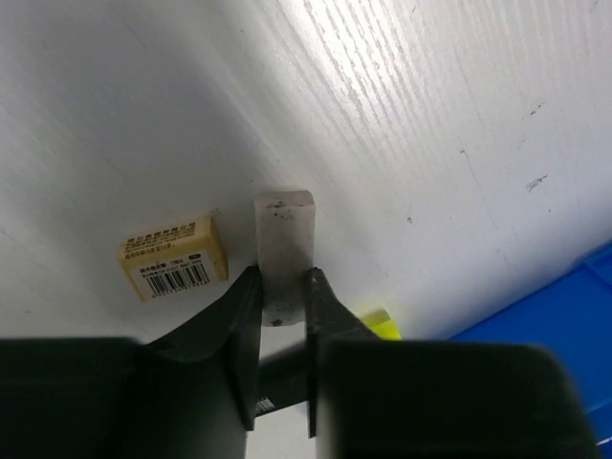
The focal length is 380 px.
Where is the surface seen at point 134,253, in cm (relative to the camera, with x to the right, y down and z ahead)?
(-5.5, 0.7, 12.5)

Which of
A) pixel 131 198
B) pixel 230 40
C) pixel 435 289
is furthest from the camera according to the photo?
pixel 435 289

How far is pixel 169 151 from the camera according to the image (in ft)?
0.395

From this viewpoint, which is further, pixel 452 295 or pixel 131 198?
pixel 452 295

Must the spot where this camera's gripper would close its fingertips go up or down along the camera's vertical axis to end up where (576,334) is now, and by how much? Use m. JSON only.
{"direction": "down", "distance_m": 0.026}

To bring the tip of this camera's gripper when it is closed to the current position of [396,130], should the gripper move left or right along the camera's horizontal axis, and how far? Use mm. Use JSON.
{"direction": "right", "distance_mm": 39}

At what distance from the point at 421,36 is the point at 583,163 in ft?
0.297

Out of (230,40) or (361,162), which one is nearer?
(230,40)

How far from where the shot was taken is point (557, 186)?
15.3 centimetres

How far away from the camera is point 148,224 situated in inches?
5.23

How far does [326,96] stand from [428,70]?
34 mm

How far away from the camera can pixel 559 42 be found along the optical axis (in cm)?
12.2

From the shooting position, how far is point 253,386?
0.349 feet

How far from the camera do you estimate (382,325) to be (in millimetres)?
172

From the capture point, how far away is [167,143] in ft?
0.390

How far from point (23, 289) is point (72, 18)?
0.097 m

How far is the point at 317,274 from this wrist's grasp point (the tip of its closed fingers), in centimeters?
2.0

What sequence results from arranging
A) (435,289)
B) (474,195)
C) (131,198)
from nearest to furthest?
(131,198) < (474,195) < (435,289)

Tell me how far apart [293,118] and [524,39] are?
79 mm

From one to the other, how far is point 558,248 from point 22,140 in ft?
0.707

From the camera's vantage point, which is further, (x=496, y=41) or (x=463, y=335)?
(x=463, y=335)

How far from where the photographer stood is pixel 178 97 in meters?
0.112

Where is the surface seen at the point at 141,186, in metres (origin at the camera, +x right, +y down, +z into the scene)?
(-0.053, -0.015, 0.125)

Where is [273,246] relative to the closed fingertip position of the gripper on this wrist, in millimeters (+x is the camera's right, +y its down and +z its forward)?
(-3, -12, -17)

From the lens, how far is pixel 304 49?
11.1 centimetres

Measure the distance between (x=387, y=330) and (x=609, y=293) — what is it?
3.82 inches

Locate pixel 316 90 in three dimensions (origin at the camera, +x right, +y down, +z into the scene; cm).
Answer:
(0.5, -4.5, 11.8)
